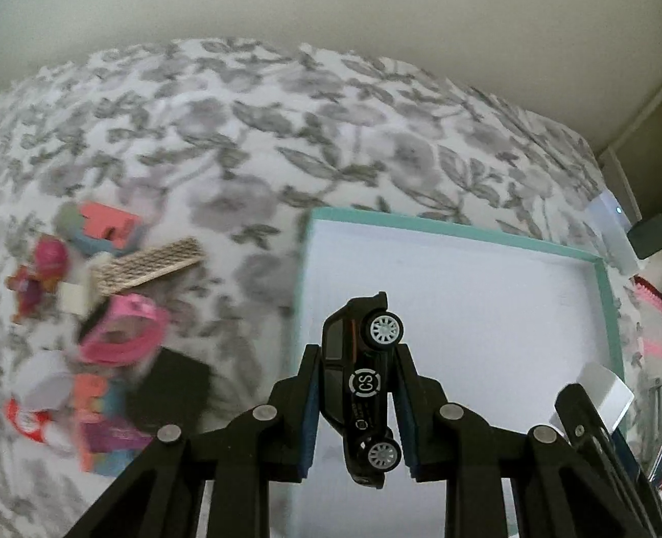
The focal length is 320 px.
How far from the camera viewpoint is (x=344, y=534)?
0.496 feet

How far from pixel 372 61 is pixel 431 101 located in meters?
0.10

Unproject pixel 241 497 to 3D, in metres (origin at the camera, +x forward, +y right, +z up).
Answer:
(0.051, -0.020, -0.047)

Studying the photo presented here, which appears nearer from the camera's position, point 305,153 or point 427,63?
point 305,153

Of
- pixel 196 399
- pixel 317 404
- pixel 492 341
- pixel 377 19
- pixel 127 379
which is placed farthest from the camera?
pixel 377 19

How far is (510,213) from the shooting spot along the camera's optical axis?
275mm

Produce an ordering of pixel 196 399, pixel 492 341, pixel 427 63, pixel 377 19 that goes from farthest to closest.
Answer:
pixel 427 63
pixel 377 19
pixel 492 341
pixel 196 399

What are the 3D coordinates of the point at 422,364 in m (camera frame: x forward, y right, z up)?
(0.203, 0.063, -0.066)

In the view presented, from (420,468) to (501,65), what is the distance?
514 mm

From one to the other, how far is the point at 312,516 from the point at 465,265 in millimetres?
219

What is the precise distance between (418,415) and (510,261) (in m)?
0.22

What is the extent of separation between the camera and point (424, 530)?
15.4 centimetres

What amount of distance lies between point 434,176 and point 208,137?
0.22 meters

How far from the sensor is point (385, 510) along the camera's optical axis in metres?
0.16

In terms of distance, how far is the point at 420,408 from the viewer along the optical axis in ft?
0.27

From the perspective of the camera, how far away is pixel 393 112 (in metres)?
0.31

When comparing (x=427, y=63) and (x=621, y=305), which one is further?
(x=427, y=63)

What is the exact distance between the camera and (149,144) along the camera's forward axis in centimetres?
25.8

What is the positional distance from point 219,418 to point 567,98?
24.74 inches

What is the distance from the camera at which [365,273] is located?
22.6 centimetres

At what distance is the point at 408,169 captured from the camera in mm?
275

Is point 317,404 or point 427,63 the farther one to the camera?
point 427,63

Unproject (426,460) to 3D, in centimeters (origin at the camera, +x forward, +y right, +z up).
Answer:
(6.5, 2.3, -4.8)
